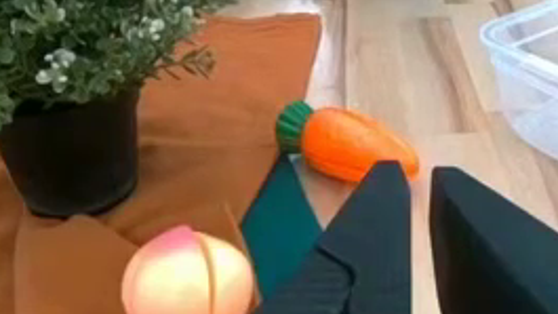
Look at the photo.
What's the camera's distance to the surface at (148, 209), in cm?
38.4 cm.

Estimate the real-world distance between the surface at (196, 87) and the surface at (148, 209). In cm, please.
15.8 cm.

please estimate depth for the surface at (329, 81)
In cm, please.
51.3 cm.

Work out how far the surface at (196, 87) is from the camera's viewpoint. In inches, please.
20.4 in.

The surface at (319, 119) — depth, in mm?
400 mm.

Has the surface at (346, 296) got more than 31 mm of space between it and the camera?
Yes.

